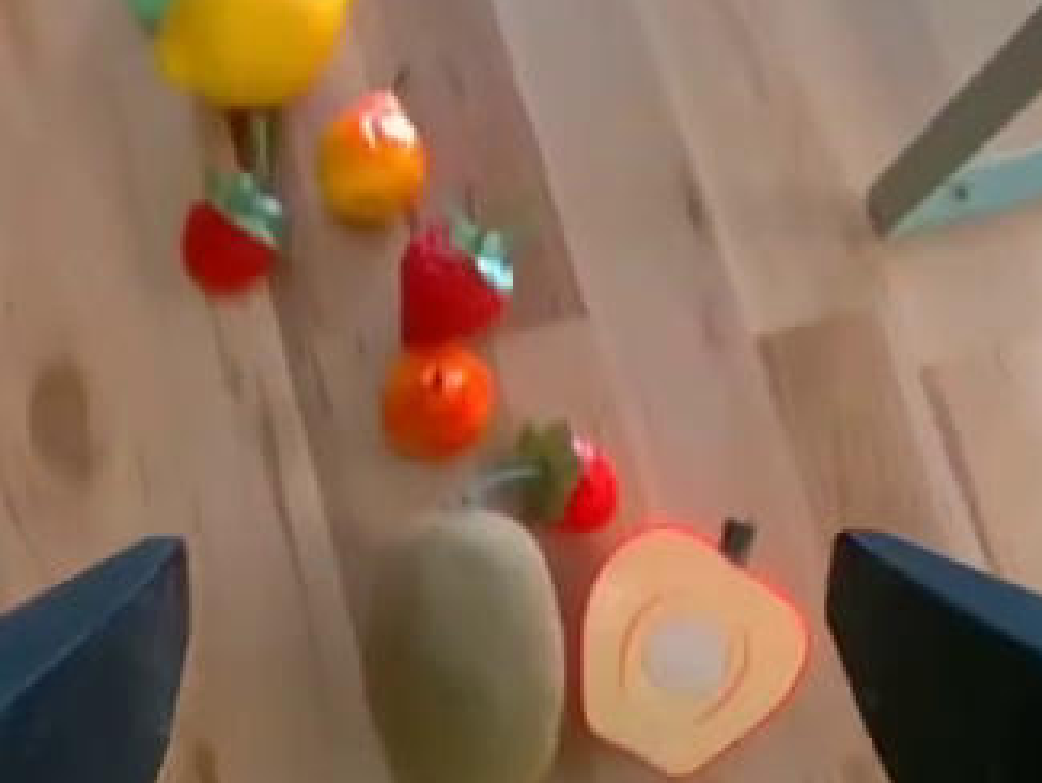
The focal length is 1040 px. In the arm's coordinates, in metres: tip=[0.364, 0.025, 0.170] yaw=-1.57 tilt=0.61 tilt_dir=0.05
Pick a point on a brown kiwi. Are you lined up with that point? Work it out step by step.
Brown kiwi: pixel (466, 656)
Where the gripper would land if it went straight down: (493, 617)
Offset right in the image ≈ -0.006 m
Offset up in the image ≈ -0.009 m
Image right, in the arm's axes = (cos(yaw), sin(yaw)) = (cos(-1.57), sin(-1.57)) = (0.001, -1.000)
Image up, in the arm's axes = (-sin(yaw), cos(yaw)) = (1.000, 0.001)
Move = offset right · image right + offset up · image up = -0.006 · (0.001, -1.000) + (-0.009) · (1.000, 0.001) = (-0.009, 0.006) m
Goal = tip + move = (0.364, 0.025) + (-0.009, 0.006) = (0.355, 0.031) m
Distance to move = √((-0.009)² + 0.006²) = 0.011 m
Lined up (within 0.02 m)? 0.011 < 0.02, so yes
